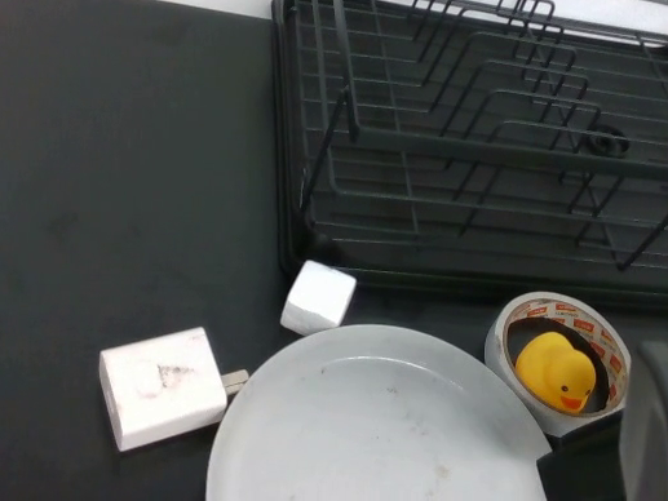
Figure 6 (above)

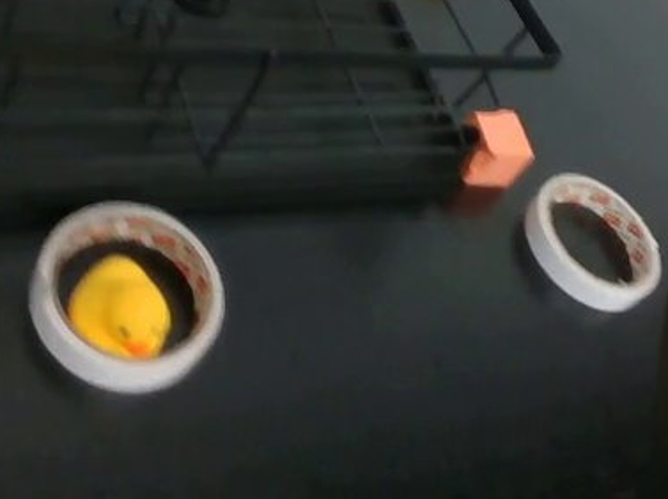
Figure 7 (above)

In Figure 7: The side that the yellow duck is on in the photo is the left.
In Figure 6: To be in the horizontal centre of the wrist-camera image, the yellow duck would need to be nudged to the left.
